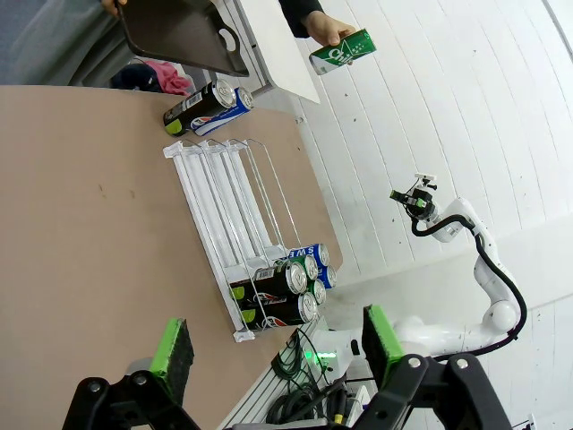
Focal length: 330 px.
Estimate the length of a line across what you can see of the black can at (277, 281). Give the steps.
Real size ~ 13.7 cm
Edges: (232, 293), (305, 274)
Size in pixels = sqrt((305 - 232)**2 + (293 - 274)**2) = 75 px
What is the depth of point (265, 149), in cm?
87.9
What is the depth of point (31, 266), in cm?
29.4
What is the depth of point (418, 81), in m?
1.86
